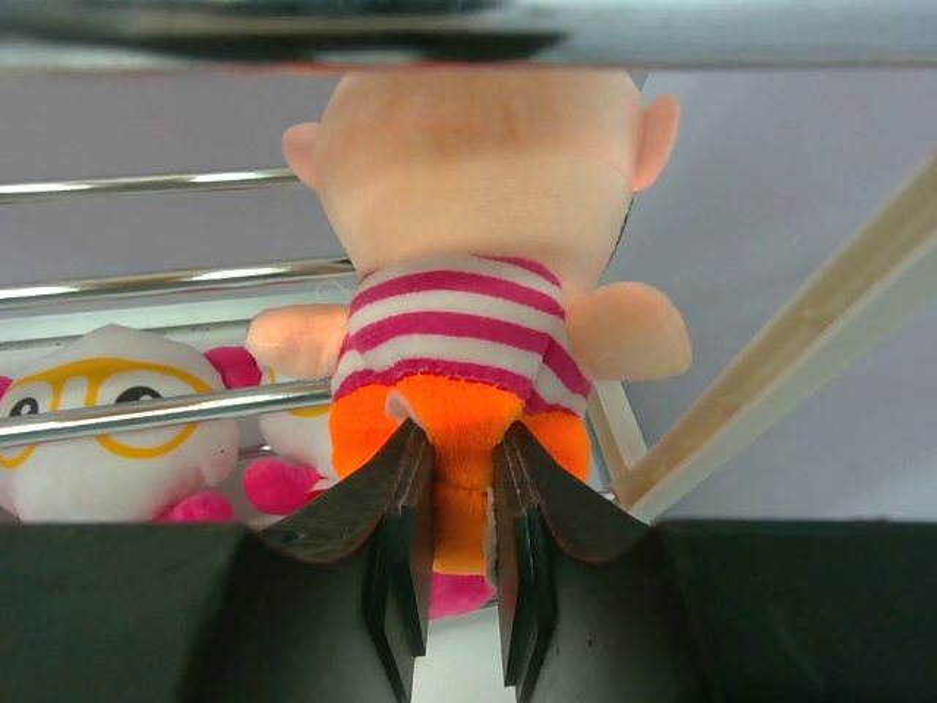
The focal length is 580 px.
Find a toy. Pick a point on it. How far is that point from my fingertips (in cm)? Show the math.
Where the fingertips would meet: pixel (454, 422), depth ≈ 14.9 cm
Toy: pixel (476, 189), depth ≈ 14.5 cm
Ahead = object depth - fingertip depth = 14.5 - 14.9 = -0.4 cm
Right of the fingertips ≈ 0.6 cm
Down from the fingertips ≈ -5.9 cm
Distance = √(ahead² + right² + down²) = √((-0.4)² + 0.6² + (-5.9)²) = 5.9 cm
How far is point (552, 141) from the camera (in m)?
0.145
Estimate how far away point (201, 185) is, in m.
0.251
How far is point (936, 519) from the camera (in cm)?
22.6
